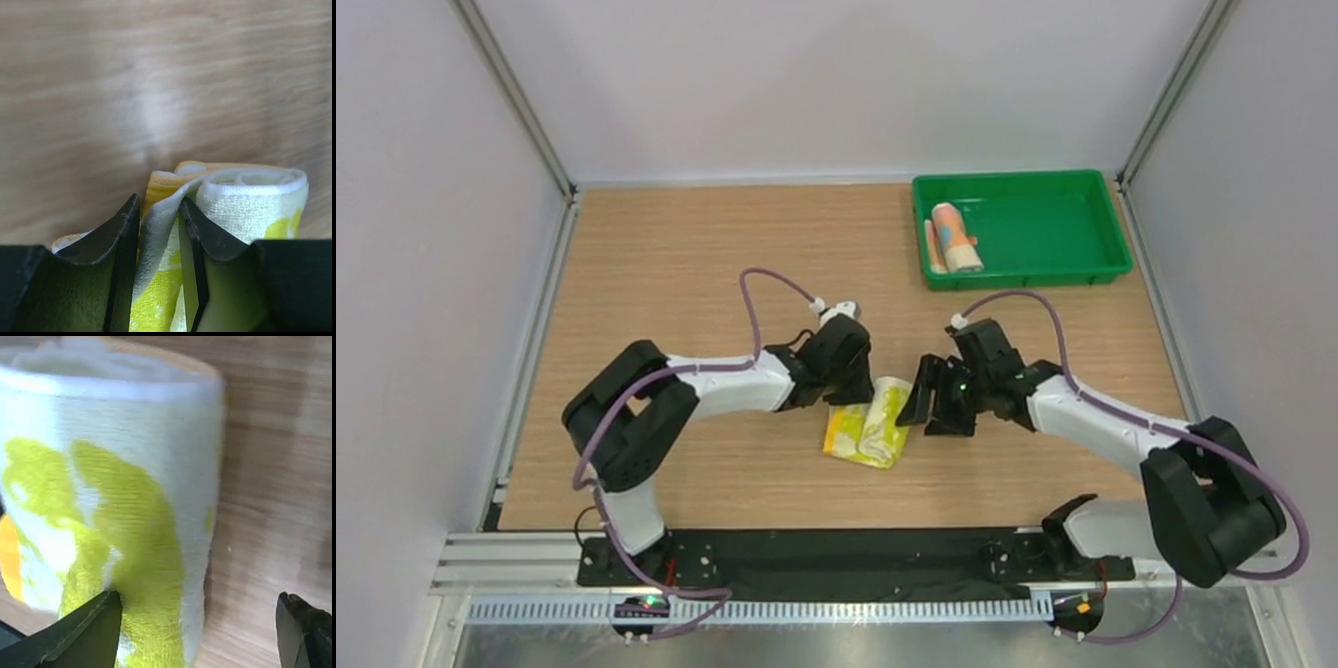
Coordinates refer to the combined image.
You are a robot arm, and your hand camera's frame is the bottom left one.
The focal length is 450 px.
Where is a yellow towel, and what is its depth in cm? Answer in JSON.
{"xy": [112, 500], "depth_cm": 12.3}
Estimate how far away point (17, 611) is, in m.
0.328
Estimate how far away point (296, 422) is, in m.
0.127
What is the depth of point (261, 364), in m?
0.124
